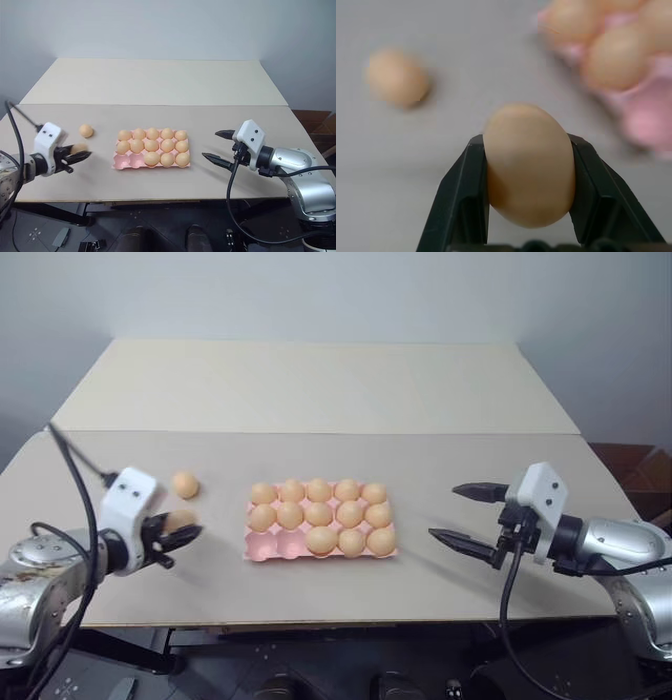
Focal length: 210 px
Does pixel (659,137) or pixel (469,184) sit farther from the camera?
Probably pixel (659,137).
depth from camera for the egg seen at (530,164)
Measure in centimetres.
The camera is 7.0 cm from the egg seen at (530,164).
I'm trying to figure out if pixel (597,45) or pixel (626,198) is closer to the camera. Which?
Closer: pixel (626,198)
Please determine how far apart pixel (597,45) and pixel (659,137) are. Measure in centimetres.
They're about 7.4 cm apart.
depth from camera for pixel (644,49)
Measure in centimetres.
About 13.0 cm.
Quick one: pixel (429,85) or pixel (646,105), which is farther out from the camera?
Pixel (429,85) sits farther back.
